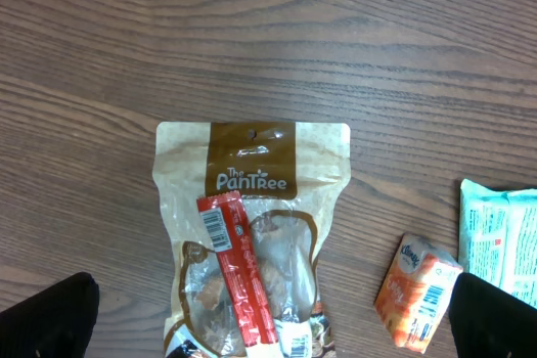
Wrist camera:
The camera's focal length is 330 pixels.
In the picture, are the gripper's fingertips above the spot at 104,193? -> no
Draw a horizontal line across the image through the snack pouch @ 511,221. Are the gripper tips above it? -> no
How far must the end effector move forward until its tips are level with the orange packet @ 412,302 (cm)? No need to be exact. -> roughly 11 cm
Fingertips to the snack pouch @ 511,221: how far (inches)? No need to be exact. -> roughly 10 in
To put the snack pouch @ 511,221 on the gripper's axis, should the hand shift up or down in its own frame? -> down
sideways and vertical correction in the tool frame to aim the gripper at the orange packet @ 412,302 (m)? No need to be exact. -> right: 0.11 m and down: 0.12 m
